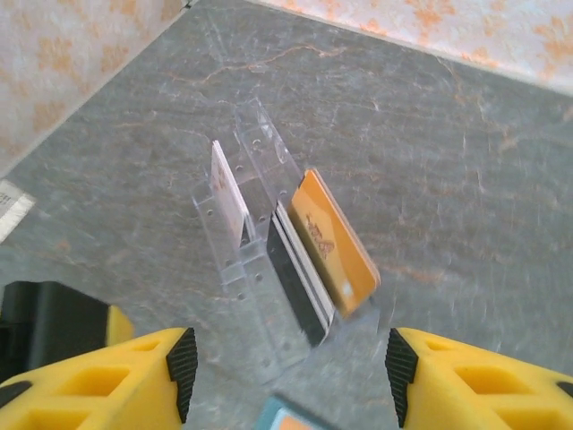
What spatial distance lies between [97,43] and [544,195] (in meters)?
0.640

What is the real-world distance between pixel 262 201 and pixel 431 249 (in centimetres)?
16.9

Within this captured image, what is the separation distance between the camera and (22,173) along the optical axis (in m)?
0.456

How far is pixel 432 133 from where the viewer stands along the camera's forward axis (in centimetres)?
36.3

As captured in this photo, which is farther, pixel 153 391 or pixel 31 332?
pixel 31 332

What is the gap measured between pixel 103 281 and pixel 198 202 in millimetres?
125

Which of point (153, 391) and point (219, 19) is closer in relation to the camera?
point (153, 391)

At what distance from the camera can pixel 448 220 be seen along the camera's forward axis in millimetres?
316

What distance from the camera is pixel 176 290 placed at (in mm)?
335

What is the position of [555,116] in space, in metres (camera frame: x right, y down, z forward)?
(0.264, -0.096, 0.345)

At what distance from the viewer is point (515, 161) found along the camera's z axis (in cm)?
33.0

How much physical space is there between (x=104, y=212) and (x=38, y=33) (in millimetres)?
301

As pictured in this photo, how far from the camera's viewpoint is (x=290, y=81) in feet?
1.442

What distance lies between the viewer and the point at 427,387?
0.224 feet

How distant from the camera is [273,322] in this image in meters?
0.304

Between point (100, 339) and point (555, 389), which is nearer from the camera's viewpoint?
point (555, 389)

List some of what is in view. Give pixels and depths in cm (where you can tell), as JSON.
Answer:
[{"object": "clear tray", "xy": [255, 313]}, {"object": "white card", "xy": [228, 192], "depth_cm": 29.9}, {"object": "orange card", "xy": [336, 236], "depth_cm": 21.3}]

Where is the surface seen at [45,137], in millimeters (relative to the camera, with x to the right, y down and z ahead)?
(-340, -104, 482)
